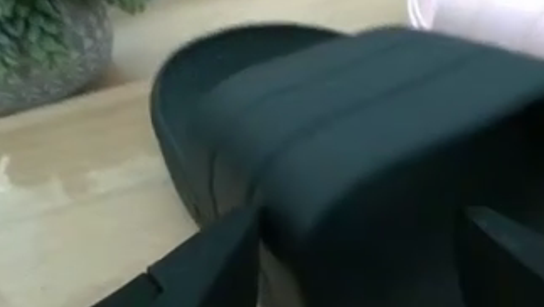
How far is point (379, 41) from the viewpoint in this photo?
141 millimetres

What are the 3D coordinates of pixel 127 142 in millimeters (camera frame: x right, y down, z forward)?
(-69, -5, 269)

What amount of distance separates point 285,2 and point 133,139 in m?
0.149

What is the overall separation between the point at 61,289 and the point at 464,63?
0.167 meters

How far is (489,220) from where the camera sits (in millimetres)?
94

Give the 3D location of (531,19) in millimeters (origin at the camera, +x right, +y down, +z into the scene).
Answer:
(77, -40, 155)

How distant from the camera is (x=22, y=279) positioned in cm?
21.7

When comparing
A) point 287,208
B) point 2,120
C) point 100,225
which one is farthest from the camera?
point 2,120

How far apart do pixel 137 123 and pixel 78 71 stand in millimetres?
42

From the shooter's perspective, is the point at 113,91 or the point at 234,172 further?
the point at 113,91

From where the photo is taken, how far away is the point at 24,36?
0.779ft

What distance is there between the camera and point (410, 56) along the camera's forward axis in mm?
131

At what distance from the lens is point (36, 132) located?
278mm

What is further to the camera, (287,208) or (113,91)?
(113,91)

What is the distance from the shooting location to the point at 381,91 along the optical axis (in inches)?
4.66

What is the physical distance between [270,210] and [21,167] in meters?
0.195

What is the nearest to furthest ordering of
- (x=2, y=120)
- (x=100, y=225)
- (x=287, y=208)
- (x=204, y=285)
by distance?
1. (x=204, y=285)
2. (x=287, y=208)
3. (x=100, y=225)
4. (x=2, y=120)

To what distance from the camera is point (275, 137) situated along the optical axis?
0.114 meters

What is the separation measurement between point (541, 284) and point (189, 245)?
0.052 metres

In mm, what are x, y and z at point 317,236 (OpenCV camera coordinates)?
(8, 15, 97)

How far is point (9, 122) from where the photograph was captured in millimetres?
284

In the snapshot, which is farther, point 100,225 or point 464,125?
point 100,225

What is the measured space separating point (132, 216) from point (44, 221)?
3.7 cm
